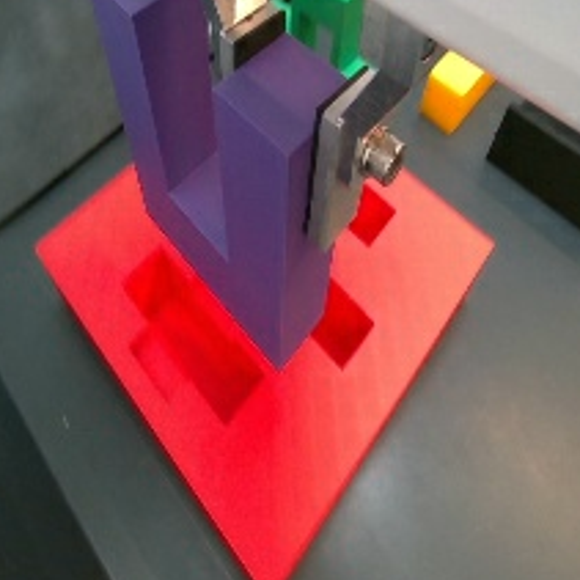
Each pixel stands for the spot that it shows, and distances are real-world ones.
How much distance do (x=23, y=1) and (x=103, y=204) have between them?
17.5 centimetres

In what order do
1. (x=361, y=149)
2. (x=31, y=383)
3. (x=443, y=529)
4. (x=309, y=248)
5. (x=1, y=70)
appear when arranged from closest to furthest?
(x=361, y=149) → (x=309, y=248) → (x=443, y=529) → (x=31, y=383) → (x=1, y=70)

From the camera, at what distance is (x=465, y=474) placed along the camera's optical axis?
29.7 centimetres

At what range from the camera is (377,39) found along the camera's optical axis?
0.488m

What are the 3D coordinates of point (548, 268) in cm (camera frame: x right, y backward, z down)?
(21.5, -37.1, -1.4)

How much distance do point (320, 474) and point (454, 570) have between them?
10.5 cm

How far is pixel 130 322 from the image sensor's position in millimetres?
269

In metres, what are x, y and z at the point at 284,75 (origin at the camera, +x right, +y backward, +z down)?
(-0.002, -0.129, -0.049)

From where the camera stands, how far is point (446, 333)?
339 mm

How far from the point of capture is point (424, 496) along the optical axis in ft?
0.950

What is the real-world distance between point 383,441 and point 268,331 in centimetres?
15.4

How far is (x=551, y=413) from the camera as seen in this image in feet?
1.043

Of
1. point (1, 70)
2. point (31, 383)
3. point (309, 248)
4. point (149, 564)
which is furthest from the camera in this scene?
point (1, 70)

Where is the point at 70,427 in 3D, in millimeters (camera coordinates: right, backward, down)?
(-154, -292, 72)

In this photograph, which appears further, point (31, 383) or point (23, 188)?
point (23, 188)

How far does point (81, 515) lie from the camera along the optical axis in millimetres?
270

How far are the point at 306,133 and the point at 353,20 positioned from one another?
291 mm

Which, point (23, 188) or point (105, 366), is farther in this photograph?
point (23, 188)

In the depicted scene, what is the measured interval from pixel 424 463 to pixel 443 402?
0.125ft

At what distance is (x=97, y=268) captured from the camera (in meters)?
0.284

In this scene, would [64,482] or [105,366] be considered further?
[105,366]

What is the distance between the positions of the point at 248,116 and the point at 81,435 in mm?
244

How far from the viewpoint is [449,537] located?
0.280 m
